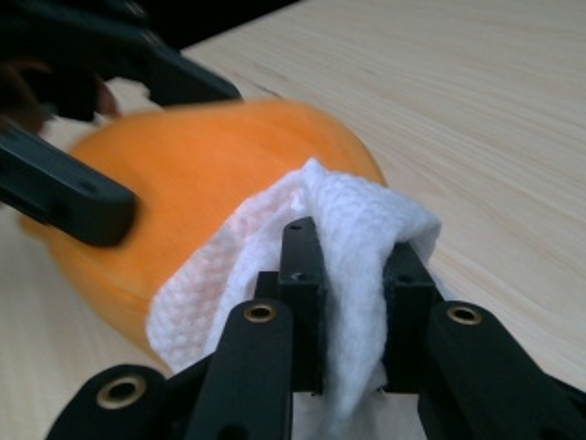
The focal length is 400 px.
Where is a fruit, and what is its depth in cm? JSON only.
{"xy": [185, 184], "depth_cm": 11.4}
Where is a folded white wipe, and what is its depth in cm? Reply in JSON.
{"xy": [354, 270], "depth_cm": 8.1}
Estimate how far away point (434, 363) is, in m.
0.064
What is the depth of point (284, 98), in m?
0.352
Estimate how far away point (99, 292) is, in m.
0.125
